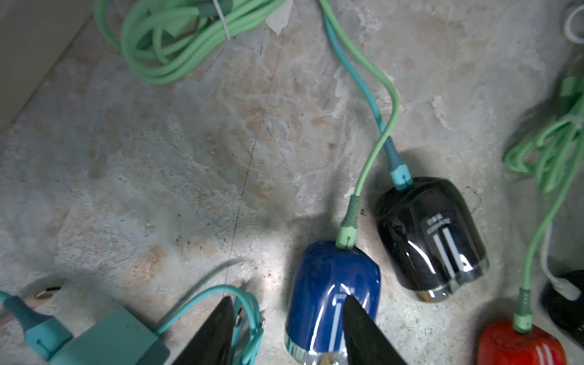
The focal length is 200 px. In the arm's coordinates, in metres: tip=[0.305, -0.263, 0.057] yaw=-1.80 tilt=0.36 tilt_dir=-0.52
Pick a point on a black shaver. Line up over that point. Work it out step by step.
Black shaver: at (426, 234)
Going straight down, the gripper lands at: (280, 252)
Error right in the image ≈ 0.087 m
Error up in the image ≈ 0.019 m
Image right, in the arm's axes = (cos(yaw), sin(yaw)) = (cos(-1.80), sin(-1.80)) = (-0.227, -0.974)
Image up, in the arm's axes = (-sin(yaw), cos(yaw)) = (0.974, -0.227)
Move = error right × image right + error up × image up = 0.087 × (-0.227, -0.974) + 0.019 × (0.974, -0.227) = (-0.001, -0.089) m
New position = tip + move = (0.305, -0.263) + (-0.001, -0.089) = (0.304, -0.352) m
Length of the move = √((-0.001)² + (-0.089)²) = 0.089 m
Lined up to begin with (within 0.02 m)? 0.089 ≥ 0.02, so no
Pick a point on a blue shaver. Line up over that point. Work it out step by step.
Blue shaver: at (329, 283)
Going straight down, the gripper lands at: (280, 252)
Error right in the image ≈ 0.028 m
Error up in the image ≈ -0.009 m
Image right, in the arm's axes = (cos(yaw), sin(yaw)) = (cos(-1.80), sin(-1.80)) = (-0.227, -0.974)
Image up, in the arm's axes = (-sin(yaw), cos(yaw)) = (0.974, -0.227)
Move = error right × image right + error up × image up = 0.028 × (-0.227, -0.974) + (-0.009) × (0.974, -0.227) = (-0.015, -0.025) m
New position = tip + move = (0.305, -0.263) + (-0.015, -0.025) = (0.290, -0.288) m
Length of the move = √((-0.015)² + (-0.025)²) = 0.029 m
Lined up to begin with (within 0.02 m)? 0.029 ≥ 0.02, so no
